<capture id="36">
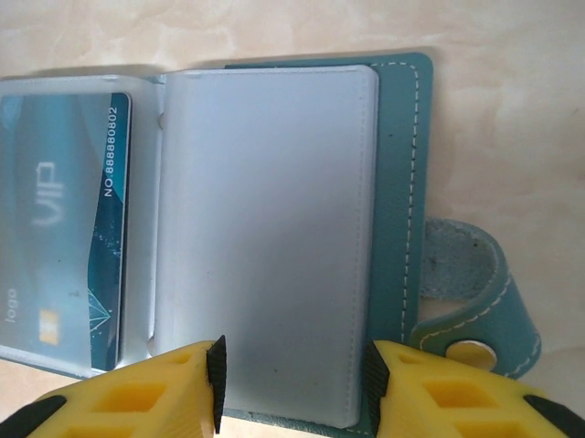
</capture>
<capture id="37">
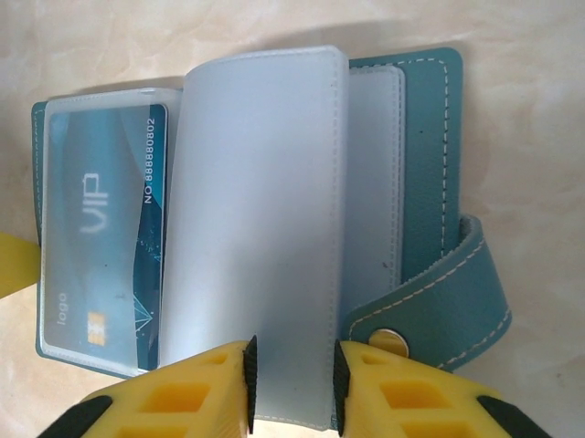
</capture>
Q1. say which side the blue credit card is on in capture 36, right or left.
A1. Left

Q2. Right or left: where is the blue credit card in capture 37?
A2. Left

